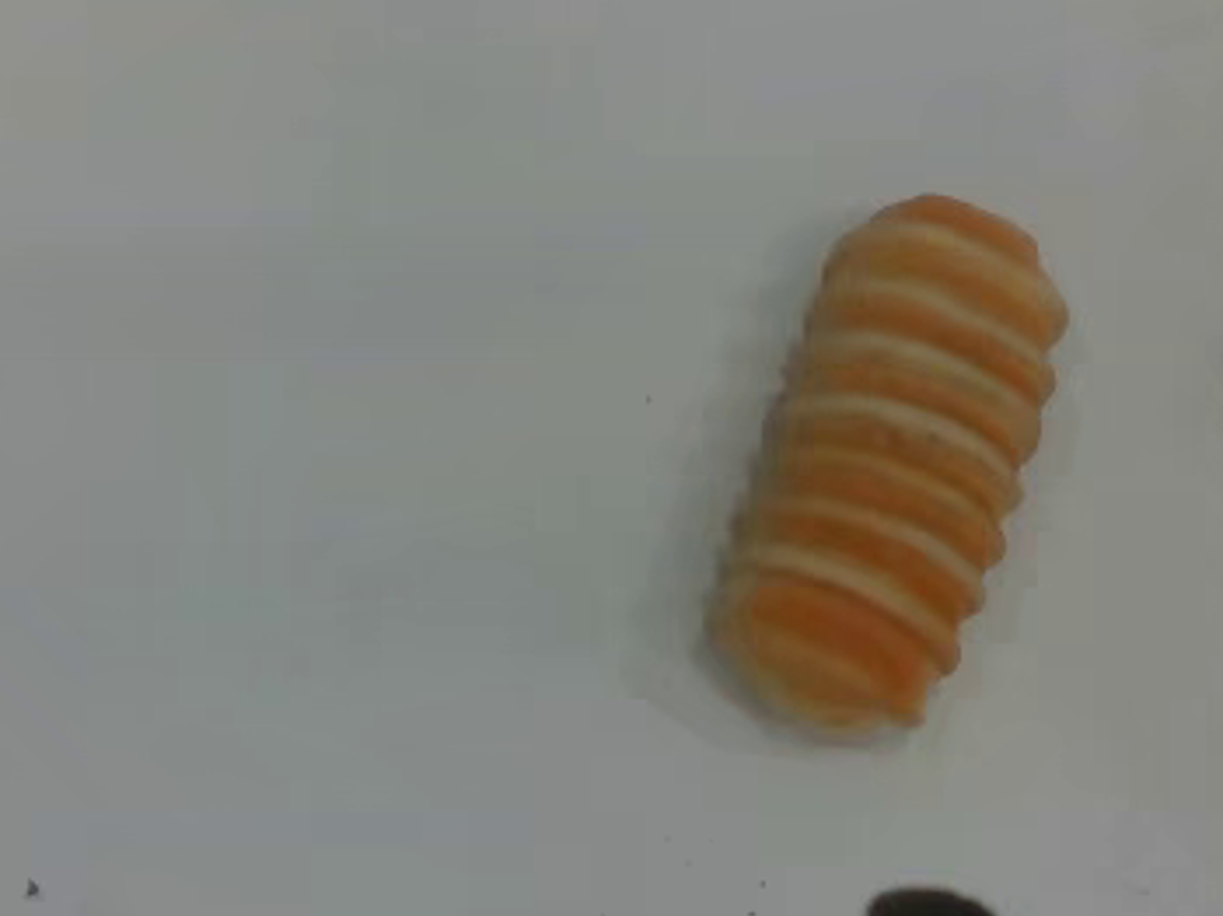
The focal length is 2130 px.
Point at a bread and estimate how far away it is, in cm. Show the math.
Pixel: (889, 466)
Edges: (762, 424), (1014, 508)
Size in pixels = √((1014 − 762)² + (508 − 424)²) = 266 px
Real size ≈ 6.4 cm
Depth = focal length × real size ÷ size in pixels = 2130 × 6.4 ÷ 266 = 51.2 cm
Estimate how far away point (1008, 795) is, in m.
0.51
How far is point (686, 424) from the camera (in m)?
0.55
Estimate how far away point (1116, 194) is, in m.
0.59
